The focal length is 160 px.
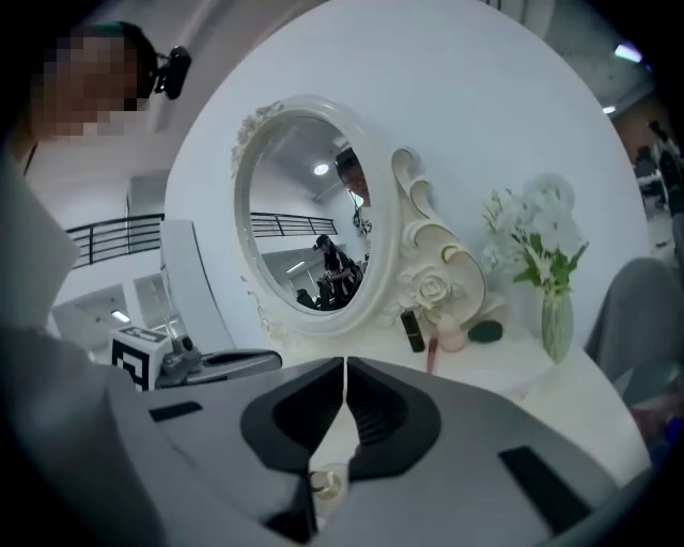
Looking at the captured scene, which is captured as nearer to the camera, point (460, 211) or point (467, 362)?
point (467, 362)

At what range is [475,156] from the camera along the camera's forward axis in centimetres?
19.4

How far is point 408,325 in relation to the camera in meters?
0.253

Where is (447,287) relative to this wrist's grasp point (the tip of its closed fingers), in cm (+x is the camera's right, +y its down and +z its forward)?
(16.8, -3.2, 12.0)

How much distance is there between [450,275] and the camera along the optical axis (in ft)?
0.765

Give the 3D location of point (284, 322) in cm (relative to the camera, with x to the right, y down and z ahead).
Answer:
(-18.0, 14.7, 46.6)

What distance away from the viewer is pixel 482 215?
0.206m

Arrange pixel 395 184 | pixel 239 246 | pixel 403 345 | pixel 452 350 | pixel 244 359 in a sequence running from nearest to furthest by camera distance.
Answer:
pixel 244 359, pixel 452 350, pixel 395 184, pixel 403 345, pixel 239 246

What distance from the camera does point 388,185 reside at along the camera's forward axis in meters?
0.243

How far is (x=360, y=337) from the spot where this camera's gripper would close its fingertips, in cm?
26.7

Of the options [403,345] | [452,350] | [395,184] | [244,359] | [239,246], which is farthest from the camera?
[239,246]

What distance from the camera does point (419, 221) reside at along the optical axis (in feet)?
0.786

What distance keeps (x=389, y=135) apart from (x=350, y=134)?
0.075 meters

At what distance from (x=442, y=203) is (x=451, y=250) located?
0.273 ft

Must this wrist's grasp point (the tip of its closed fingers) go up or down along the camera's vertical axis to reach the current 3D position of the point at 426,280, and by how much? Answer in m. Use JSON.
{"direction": "up", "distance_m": 0.043}

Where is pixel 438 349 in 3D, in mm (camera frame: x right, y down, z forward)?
(156, 125, 230)

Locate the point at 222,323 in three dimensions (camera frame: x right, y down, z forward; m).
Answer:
(-0.856, 0.347, 0.963)

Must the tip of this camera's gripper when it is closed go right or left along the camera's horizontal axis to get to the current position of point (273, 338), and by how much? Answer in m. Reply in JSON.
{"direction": "left", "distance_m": 0.248}

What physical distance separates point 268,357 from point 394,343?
0.796 feet

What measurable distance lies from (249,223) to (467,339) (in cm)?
69.6

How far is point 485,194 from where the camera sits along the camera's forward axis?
202mm

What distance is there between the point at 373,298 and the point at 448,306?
133 mm

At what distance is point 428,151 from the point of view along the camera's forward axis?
22.6cm

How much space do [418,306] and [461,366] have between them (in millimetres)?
122

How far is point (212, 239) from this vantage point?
73.5 centimetres

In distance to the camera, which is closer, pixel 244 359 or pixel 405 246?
pixel 244 359

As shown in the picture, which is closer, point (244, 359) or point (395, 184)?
point (244, 359)
